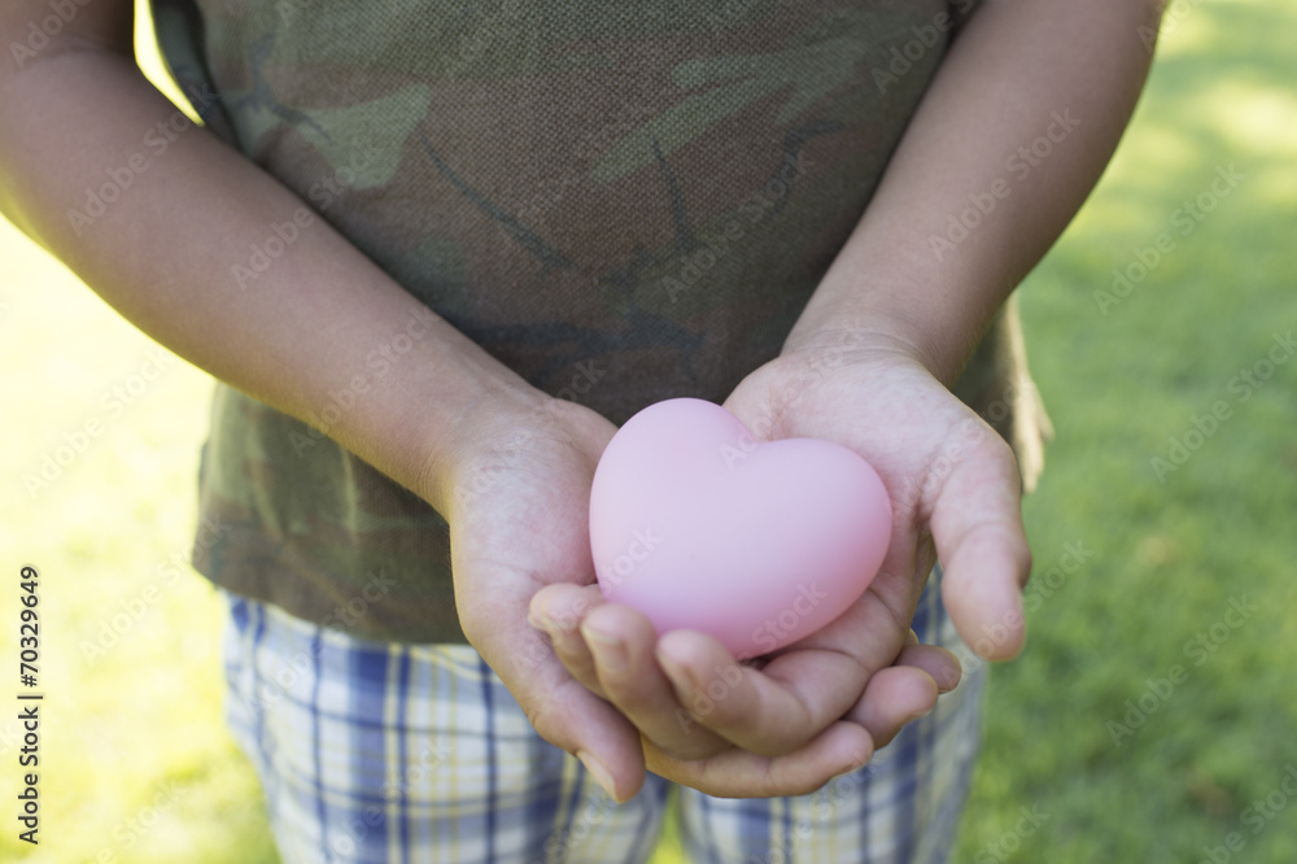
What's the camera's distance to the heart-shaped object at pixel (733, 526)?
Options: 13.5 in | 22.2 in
13.5 in

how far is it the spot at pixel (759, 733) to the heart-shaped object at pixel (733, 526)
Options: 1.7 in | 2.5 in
2.5 in

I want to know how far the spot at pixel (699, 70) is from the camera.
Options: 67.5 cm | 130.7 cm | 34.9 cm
34.9 cm

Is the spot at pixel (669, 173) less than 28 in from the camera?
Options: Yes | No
Yes

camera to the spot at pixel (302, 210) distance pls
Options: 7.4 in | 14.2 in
14.2 in

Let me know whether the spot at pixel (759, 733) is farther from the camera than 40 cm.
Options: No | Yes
No

